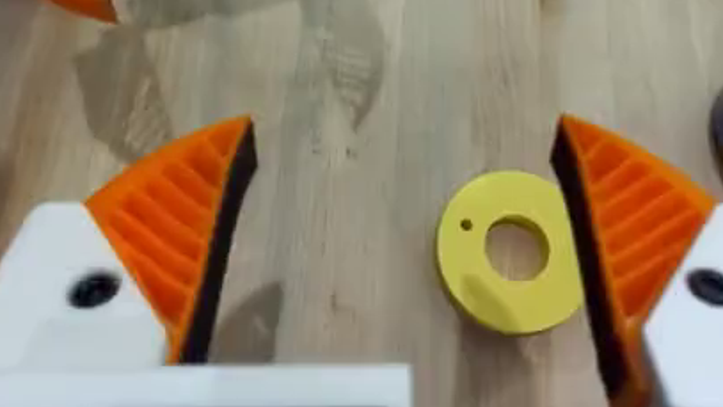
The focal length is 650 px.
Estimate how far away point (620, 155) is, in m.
0.163
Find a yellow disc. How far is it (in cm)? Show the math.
Location: (507, 196)
Edge pixels: (490, 172), (521, 333)
Span in pixels = √((521 − 490)² + (333 − 172)²) = 164 px
Real span ≈ 8.8 cm
Depth = focal length × real span / span in pixels = 650 × 8.8 / 164 = 34.9 cm
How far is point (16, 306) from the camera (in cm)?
11.4
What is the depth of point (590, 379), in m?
0.346
